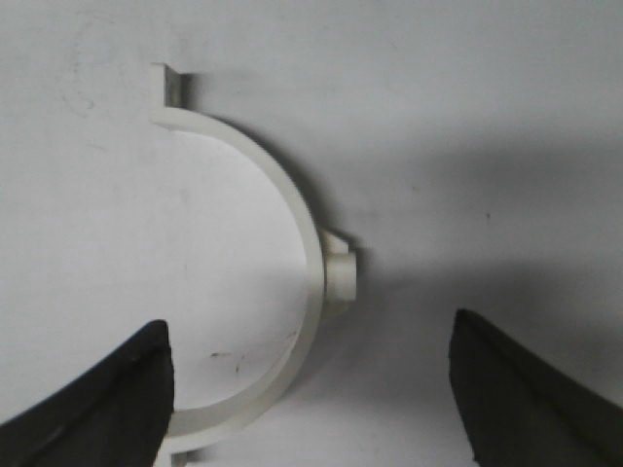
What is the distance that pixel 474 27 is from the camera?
19.0 cm

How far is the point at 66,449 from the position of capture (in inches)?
2.65

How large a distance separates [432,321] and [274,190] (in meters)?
0.083

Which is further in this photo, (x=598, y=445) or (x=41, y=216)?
(x=41, y=216)

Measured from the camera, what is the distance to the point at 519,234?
0.192 metres

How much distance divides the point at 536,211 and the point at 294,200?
0.097 meters

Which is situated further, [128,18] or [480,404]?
[128,18]

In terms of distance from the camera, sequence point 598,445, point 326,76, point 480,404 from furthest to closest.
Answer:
1. point 326,76
2. point 480,404
3. point 598,445

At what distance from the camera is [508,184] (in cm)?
19.1

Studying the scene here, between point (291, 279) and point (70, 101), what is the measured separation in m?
0.114

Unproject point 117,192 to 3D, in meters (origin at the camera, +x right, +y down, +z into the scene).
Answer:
(-0.077, -0.012, 0.195)

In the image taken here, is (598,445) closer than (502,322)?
Yes

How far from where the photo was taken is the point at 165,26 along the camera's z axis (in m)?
0.193

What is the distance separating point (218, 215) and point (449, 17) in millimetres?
120

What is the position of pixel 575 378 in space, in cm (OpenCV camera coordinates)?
(10.7, 6.3, 19.3)

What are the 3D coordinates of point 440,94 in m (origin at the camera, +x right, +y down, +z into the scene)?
(0.052, -0.051, 0.191)

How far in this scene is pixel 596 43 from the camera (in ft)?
0.621

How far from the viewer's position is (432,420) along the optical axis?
19.5 centimetres

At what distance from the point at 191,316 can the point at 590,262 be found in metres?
0.161

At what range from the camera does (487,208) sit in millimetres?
192

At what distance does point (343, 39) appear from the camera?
0.191 m

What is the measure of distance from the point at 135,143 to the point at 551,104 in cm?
16.6

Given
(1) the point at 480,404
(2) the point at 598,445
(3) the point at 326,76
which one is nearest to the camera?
(2) the point at 598,445
